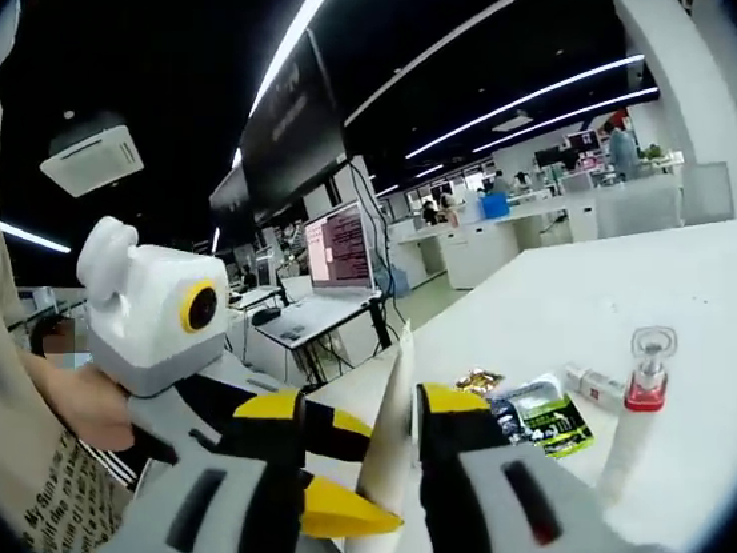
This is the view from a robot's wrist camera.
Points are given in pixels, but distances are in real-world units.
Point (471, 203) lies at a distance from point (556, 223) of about 7.9 ft.
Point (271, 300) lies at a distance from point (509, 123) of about 17.5 ft.
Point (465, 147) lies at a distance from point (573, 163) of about 7.3 ft.
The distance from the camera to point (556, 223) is 12.9 ft.
